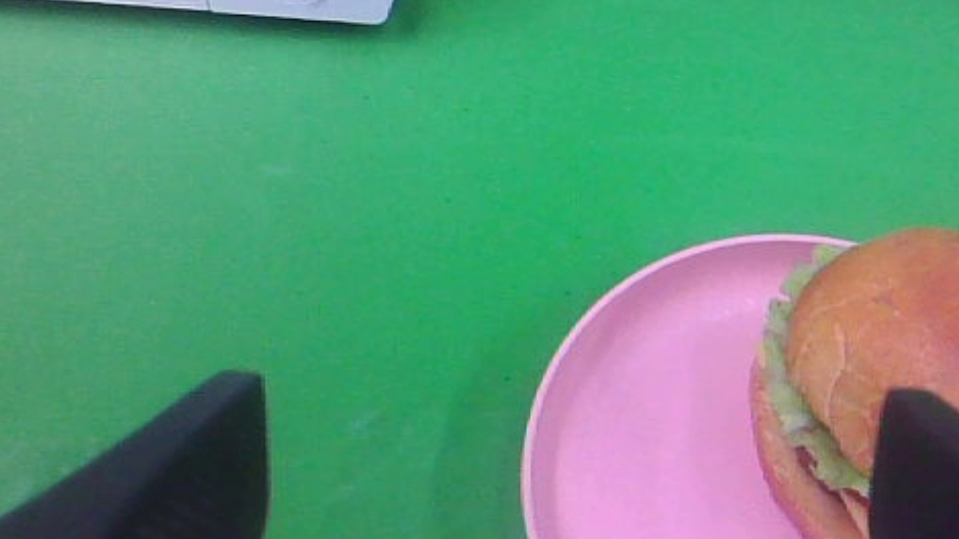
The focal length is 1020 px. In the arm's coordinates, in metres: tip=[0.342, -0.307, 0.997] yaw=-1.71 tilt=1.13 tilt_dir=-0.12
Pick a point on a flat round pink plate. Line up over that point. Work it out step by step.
Flat round pink plate: pixel (684, 531)
Spot straight below the gripper: below the image
Gap right in the image ≈ 0.035 m
Gap up in the image ≈ 0.103 m
Image right, in the arm's axes = (cos(yaw), sin(yaw)) = (cos(-1.71), sin(-1.71)) = (-0.139, -0.990)
Image up, in the arm's axes = (-sin(yaw), cos(yaw)) = (0.990, -0.139)
Move = gap right × image right + gap up × image up = 0.035 × (-0.139, -0.990) + 0.103 × (0.990, -0.139) = (0.097, -0.049) m
New position = tip + move = (0.342, -0.307) + (0.097, -0.049) = (0.439, -0.356) m
Length of the move = √(0.097² + (-0.049)²) = 0.109 m
Lined up to begin with (within 0.02 m)? 0.109 ≥ 0.02, so no
